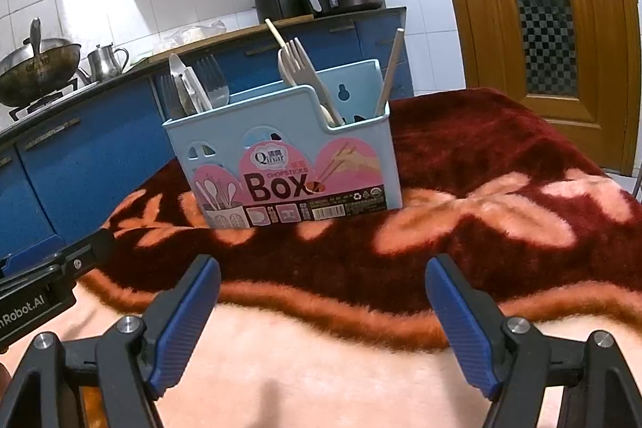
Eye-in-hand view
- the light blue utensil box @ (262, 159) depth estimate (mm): 253
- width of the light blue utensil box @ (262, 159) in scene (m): 0.13
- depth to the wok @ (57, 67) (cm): 63
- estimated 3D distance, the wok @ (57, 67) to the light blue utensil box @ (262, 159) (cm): 81
